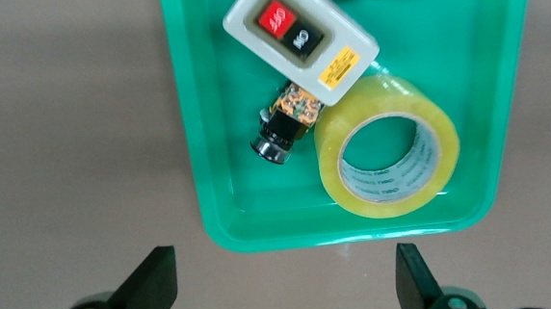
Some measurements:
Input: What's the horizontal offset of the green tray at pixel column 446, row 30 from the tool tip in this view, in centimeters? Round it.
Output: 12 to the right
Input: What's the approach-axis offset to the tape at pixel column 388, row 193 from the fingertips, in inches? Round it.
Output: 6
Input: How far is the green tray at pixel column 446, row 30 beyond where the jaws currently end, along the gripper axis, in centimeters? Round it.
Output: 15
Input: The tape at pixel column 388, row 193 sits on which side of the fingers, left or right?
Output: right
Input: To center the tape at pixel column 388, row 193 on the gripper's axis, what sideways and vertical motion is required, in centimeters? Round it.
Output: 8 to the right / 2 down
